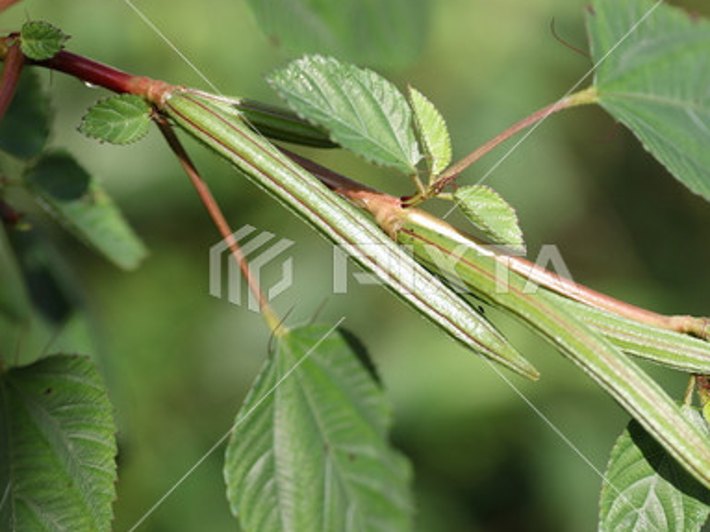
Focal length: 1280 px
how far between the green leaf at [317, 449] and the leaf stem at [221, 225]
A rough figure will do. 5 cm.
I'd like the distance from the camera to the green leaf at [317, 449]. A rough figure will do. 25 cm.
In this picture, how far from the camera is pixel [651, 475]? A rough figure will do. 23 cm.
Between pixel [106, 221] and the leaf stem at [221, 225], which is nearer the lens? The leaf stem at [221, 225].
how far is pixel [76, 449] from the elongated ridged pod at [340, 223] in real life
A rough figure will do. 7 cm.
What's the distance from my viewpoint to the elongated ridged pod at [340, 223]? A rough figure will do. 22 cm.
